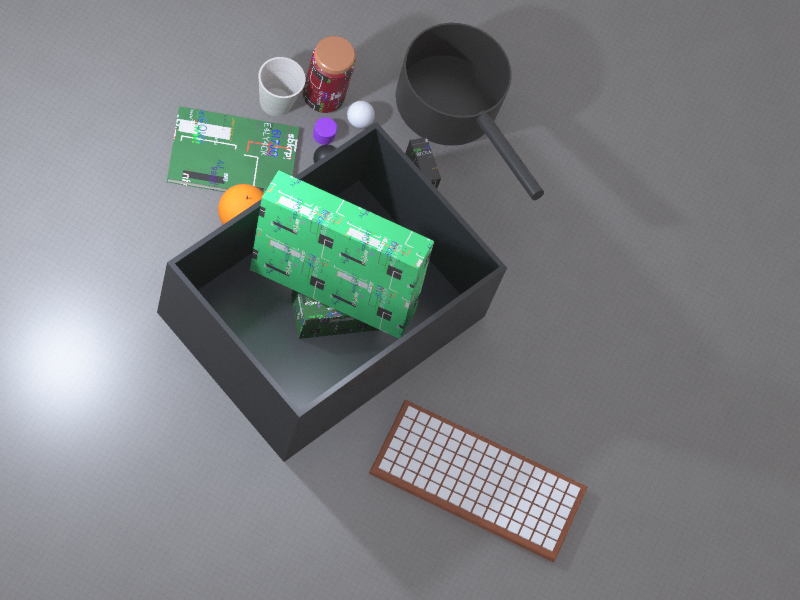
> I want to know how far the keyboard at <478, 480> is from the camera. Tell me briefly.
Roughly 3.94 m from the viewpoint.
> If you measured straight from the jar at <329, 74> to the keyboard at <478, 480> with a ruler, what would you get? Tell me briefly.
0.66 m or so.
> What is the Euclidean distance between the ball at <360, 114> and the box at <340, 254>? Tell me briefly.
Somewhere around 0.38 m.
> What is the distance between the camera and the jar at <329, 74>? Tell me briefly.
4.07 m or so.
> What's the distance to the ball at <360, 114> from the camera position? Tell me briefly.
Roughly 4.14 m from the viewpoint.
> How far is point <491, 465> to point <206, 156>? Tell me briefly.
roughly 0.65 m
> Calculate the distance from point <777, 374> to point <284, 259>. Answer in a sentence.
I get 0.80 m.
